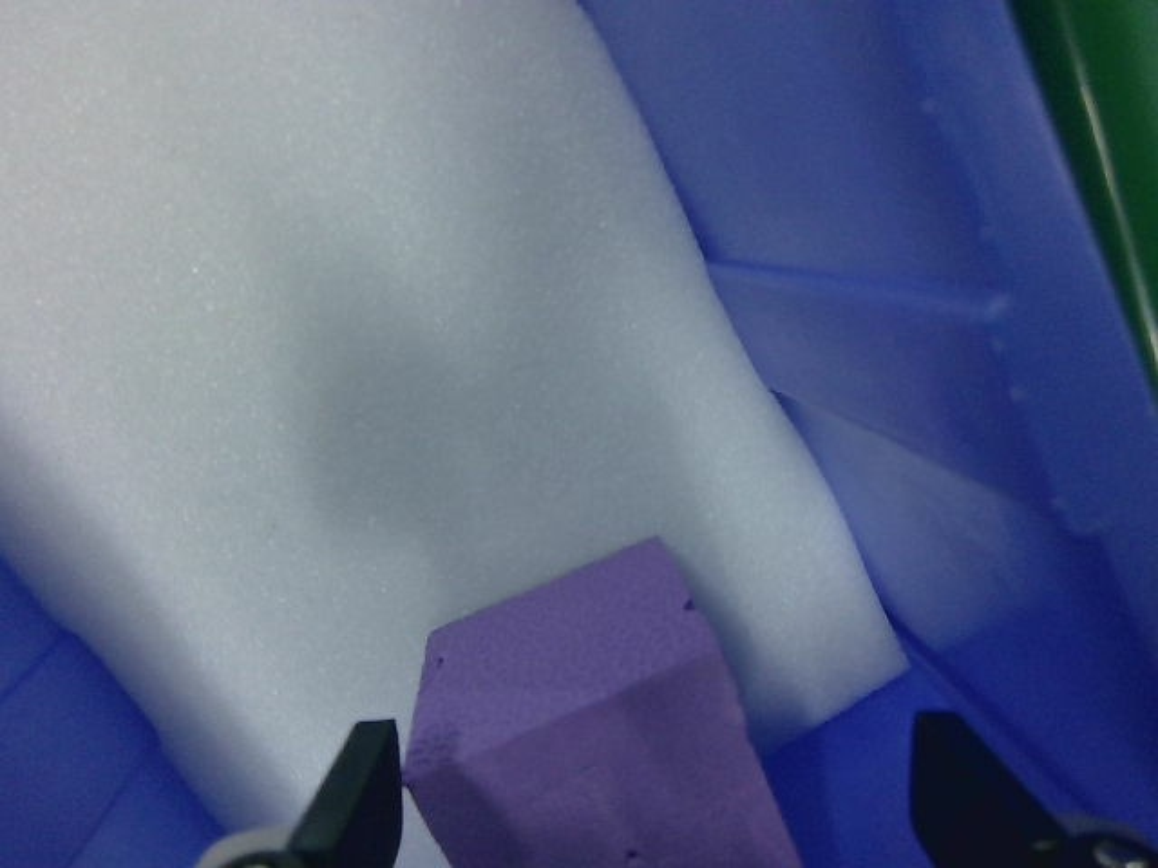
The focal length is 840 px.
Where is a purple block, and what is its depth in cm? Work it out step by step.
Position in the image: (597, 724)
Opposite edges: (423, 815), (738, 698)
Apparent span = √((738 - 423)² + (815 - 698)²) = 336 px
Actual span ≈ 5.9 cm
Distance = focal length · actual span / apparent span = 840 · 5.9 / 336 = 14.8 cm
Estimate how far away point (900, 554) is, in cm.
17.6
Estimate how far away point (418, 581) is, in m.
0.203
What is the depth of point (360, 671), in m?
0.206
